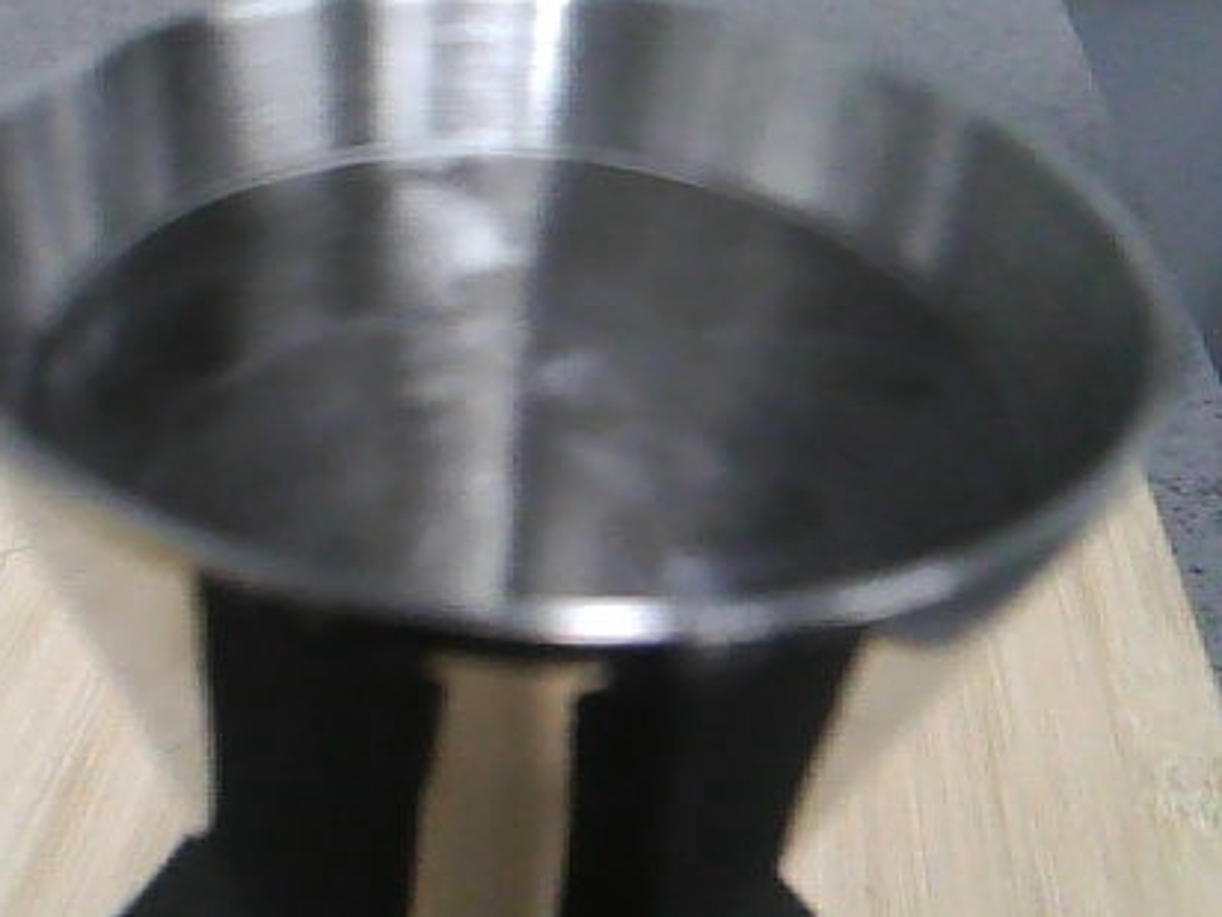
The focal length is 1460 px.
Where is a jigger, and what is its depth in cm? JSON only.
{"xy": [547, 366], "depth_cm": 10.7}
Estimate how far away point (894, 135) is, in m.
0.10
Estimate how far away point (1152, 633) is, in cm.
25.5
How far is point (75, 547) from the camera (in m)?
0.06
